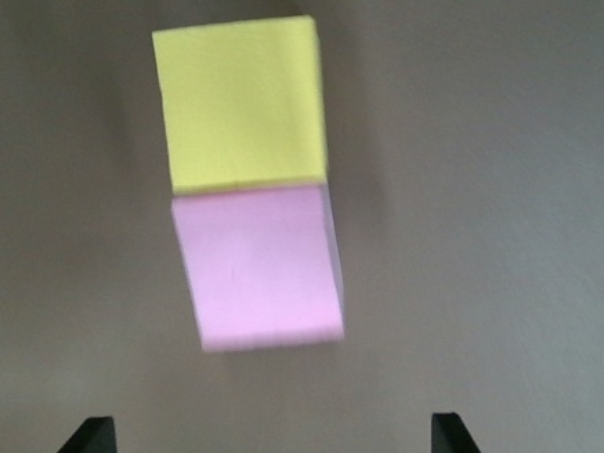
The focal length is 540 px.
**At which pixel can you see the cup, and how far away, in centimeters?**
I can't tell, because I don't see any cup.

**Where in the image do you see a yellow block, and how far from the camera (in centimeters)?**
(241,102), 20.9 cm

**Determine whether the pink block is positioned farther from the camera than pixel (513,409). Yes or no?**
No

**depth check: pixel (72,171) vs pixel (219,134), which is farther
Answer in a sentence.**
Of pixel (72,171) and pixel (219,134), the more remote from the camera is pixel (72,171).

